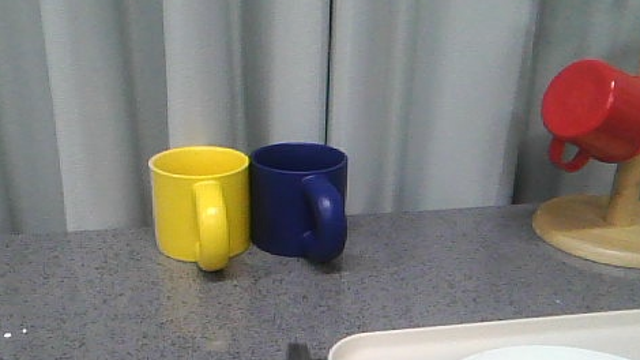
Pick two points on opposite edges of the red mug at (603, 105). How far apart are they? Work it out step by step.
Physical span ~ 8.4 cm
Endpoints: (595, 60), (613, 161)
Span in pixels = sqrt((613 - 595)**2 + (161 - 60)**2) = 103 px
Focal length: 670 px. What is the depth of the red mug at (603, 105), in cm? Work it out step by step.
Depth = focal length * physical span / span in pixels = 670 * 8.4 / 103 = 54.6 cm
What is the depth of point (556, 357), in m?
0.427
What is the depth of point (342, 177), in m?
0.587
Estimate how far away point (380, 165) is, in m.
0.681
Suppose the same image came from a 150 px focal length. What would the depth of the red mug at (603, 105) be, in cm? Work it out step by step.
Depth = focal length * physical span / span in pixels = 150 * 8.4 / 103 = 12.2 cm
